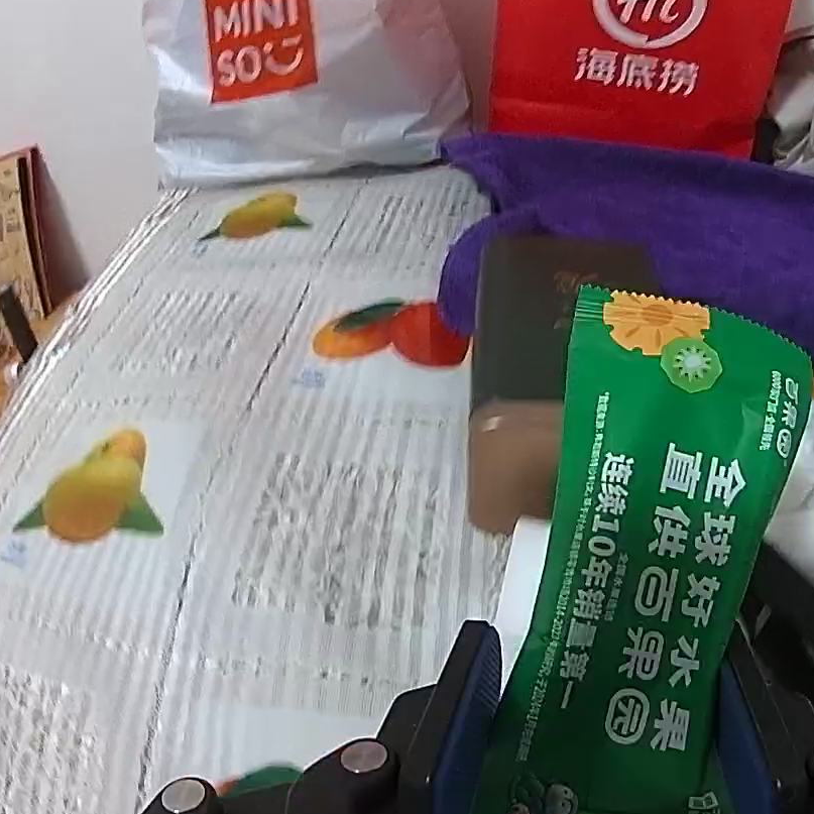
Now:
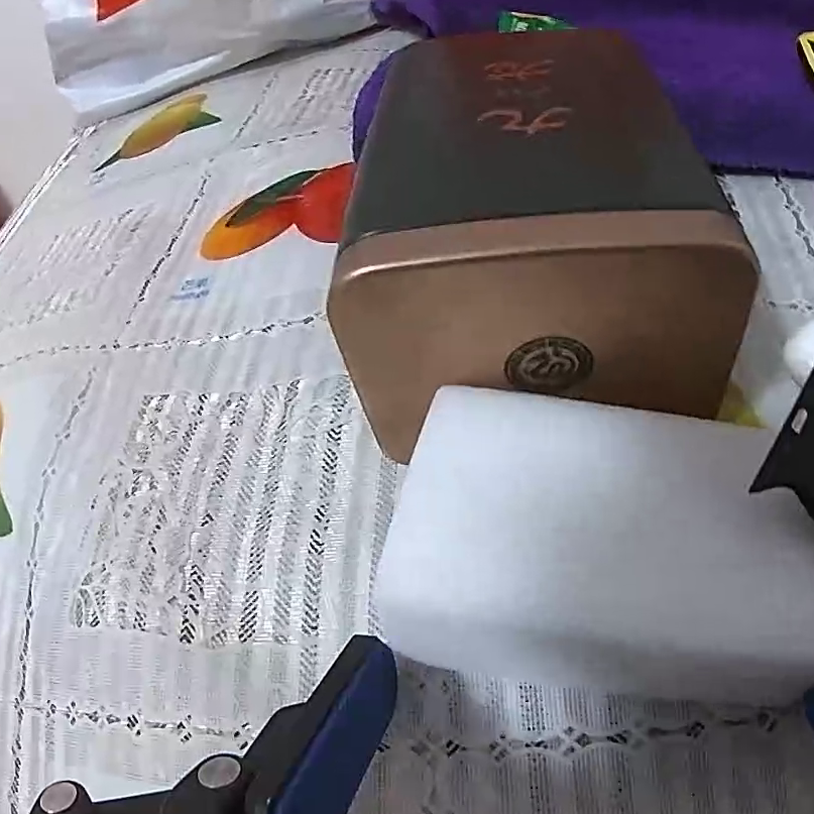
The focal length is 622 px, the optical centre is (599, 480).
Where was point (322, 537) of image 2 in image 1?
[425, 568]
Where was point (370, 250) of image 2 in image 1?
[497, 411]
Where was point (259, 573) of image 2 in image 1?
[381, 585]
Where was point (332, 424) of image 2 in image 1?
[429, 499]
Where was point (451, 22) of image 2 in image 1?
[513, 194]
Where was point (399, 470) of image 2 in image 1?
[478, 535]
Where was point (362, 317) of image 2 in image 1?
[489, 445]
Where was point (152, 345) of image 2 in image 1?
[283, 416]
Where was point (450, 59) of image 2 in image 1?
[529, 256]
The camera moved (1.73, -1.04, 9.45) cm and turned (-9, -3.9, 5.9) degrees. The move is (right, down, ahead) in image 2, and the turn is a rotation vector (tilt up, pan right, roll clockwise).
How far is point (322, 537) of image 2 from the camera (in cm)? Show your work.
In image 1: (425, 568)
Lens distortion: too large to triangulate
Depth ≈ 13.3 cm
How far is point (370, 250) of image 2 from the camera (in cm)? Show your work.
In image 1: (497, 411)
Lens distortion: too large to triangulate
Depth ≈ 9.7 cm
